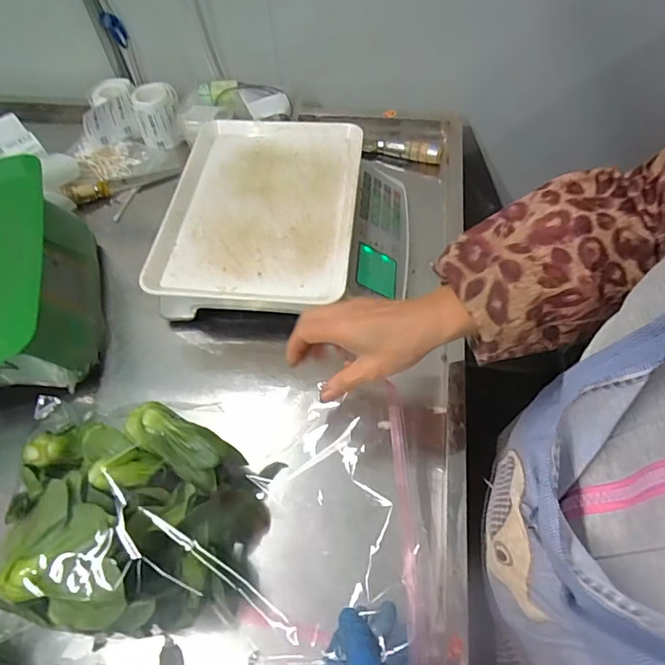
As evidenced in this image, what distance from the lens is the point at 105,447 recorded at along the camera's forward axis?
0.411 meters

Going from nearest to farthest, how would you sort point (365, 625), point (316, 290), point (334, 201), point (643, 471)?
point (643, 471) → point (365, 625) → point (316, 290) → point (334, 201)

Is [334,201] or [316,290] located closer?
[316,290]

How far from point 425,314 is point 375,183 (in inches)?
11.20

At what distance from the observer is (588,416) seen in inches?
8.98

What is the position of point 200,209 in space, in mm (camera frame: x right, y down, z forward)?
(-149, -139, 538)

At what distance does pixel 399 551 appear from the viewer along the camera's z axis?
41.8 cm

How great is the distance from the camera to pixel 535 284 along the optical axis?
0.344 meters

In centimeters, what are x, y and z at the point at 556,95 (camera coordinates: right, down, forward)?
(32.9, -34.8, 69.9)

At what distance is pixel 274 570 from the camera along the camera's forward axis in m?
0.427

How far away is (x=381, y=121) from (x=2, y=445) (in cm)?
65.3

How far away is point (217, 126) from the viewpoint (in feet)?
1.964

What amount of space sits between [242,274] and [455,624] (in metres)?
0.369

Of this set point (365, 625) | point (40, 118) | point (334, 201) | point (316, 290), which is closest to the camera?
point (365, 625)

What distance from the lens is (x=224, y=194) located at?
1.812ft

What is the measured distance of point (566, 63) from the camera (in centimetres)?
63.2

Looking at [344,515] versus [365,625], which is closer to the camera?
[365,625]

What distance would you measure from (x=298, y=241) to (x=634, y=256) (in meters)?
0.310

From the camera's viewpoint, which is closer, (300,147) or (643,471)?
(643,471)

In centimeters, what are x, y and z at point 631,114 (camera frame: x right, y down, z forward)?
(46.2, -33.6, 73.3)

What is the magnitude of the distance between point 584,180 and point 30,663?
22.83 inches

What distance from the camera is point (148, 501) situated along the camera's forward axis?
0.379 metres

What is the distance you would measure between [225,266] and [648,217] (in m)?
0.372
